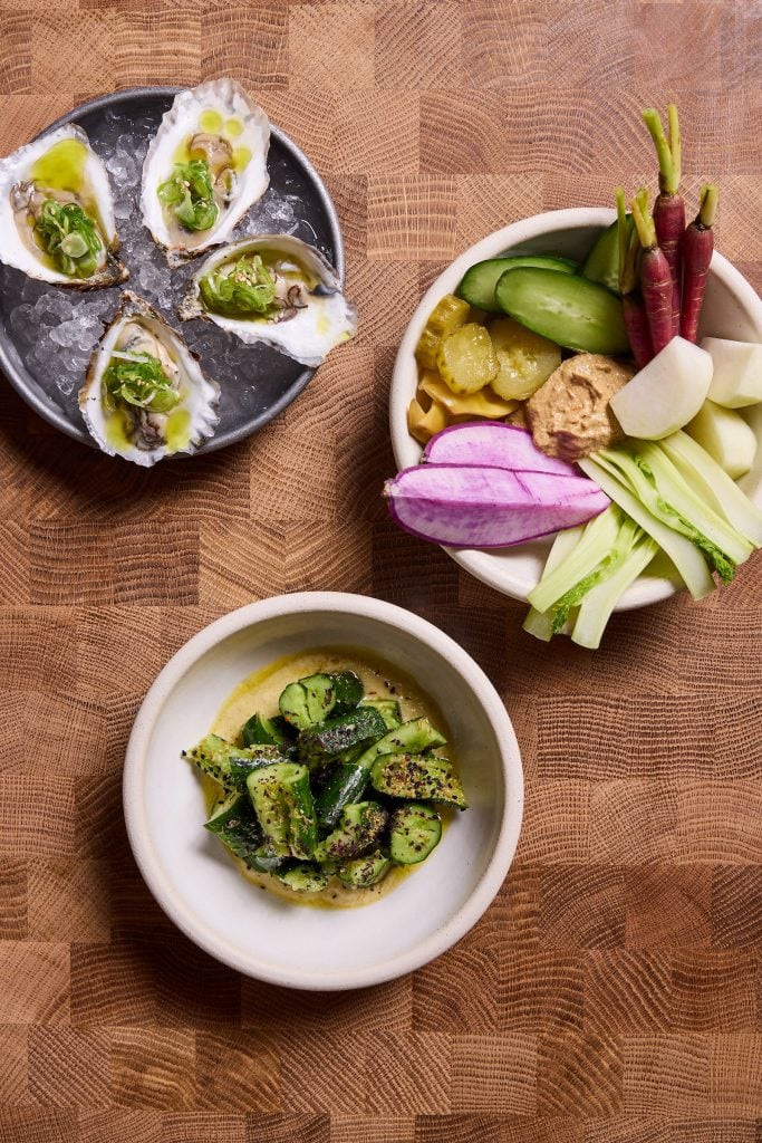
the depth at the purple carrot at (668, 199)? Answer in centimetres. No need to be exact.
63 cm

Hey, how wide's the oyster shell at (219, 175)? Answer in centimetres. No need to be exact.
5 cm

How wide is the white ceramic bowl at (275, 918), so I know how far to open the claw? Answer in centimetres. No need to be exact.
17 cm

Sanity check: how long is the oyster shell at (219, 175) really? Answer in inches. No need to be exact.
3 in

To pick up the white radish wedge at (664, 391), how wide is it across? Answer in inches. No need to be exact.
1 in

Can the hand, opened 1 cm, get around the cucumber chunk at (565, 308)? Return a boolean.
False

